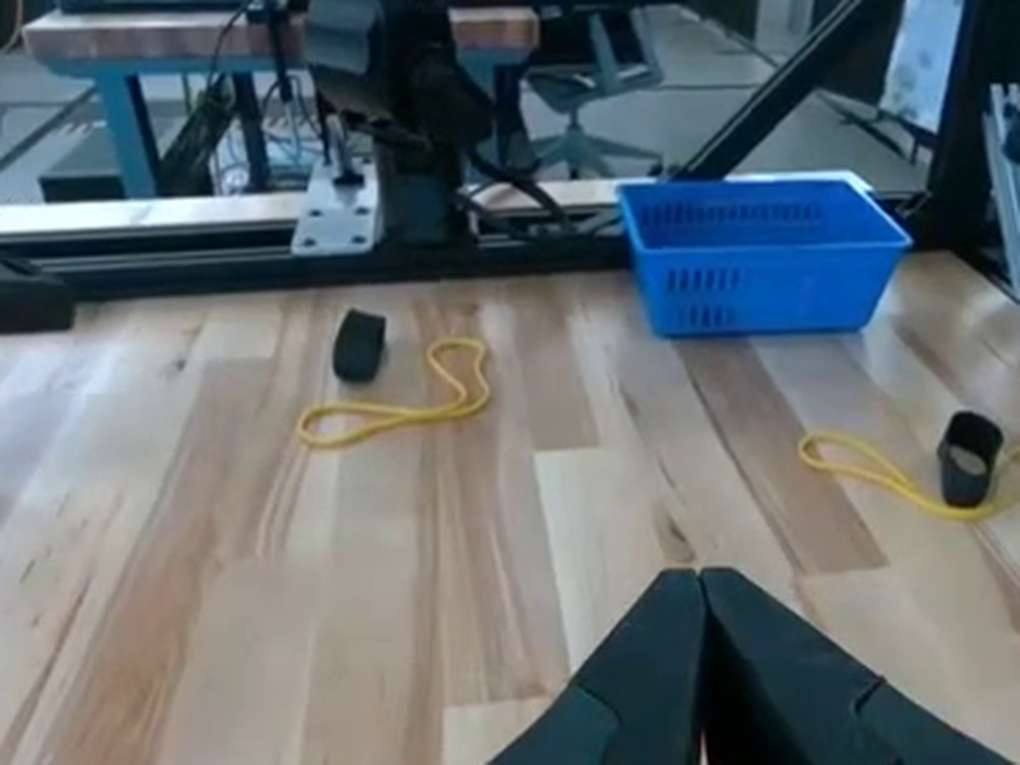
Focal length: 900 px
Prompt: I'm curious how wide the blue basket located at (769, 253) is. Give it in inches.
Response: 5.7 inches

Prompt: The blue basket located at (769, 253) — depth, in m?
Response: 0.479 meters

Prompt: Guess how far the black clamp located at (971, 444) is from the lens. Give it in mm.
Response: 406 millimeters

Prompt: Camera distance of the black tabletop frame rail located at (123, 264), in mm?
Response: 540 millimeters

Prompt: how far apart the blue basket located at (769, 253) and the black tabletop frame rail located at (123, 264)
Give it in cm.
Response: 38.5 centimeters

